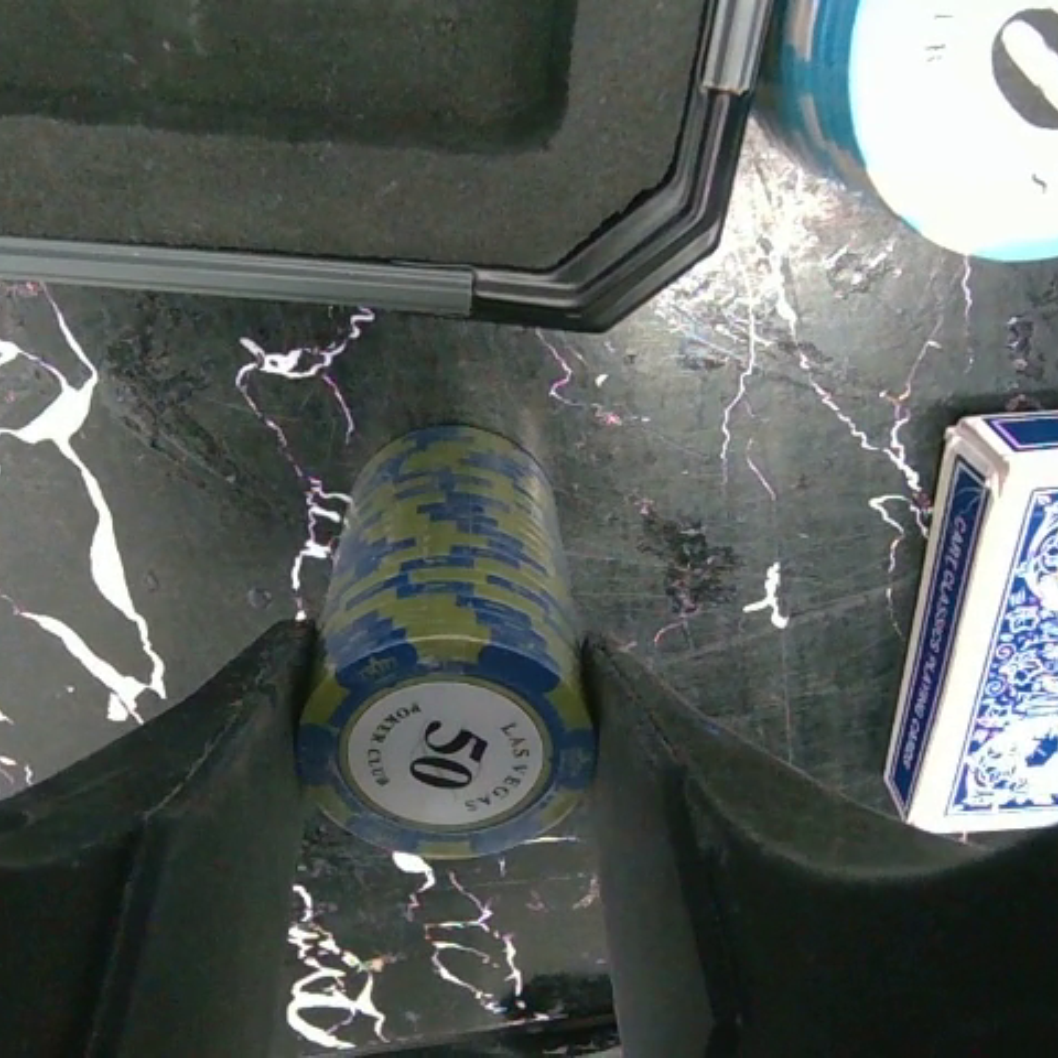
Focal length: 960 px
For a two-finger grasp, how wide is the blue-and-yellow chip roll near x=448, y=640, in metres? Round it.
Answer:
0.04 metres wide.
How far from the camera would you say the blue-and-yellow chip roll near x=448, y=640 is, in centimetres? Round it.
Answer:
Looks like 12 centimetres.
